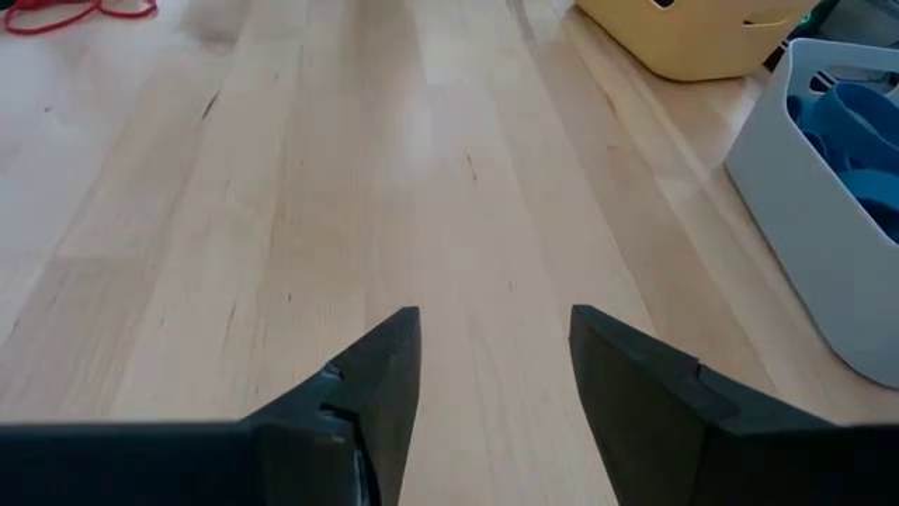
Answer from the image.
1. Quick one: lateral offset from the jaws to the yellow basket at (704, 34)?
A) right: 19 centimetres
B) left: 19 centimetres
A
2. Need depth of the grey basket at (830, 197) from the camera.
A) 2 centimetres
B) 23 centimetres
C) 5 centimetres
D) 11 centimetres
B
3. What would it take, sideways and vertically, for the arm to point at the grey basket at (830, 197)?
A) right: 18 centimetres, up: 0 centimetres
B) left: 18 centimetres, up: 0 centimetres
A
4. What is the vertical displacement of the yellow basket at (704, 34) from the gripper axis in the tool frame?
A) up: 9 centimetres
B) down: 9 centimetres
A
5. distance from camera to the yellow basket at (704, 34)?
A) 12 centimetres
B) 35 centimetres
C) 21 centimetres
B
